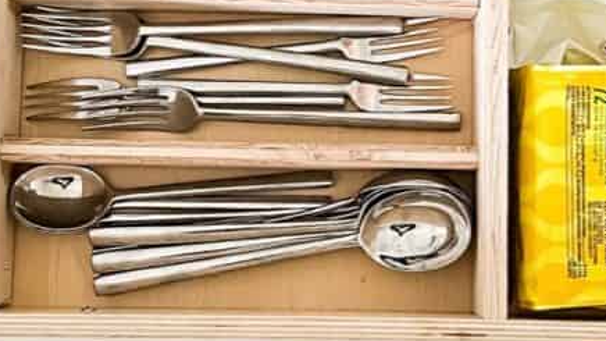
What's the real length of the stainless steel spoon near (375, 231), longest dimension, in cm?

18.2 cm or so.

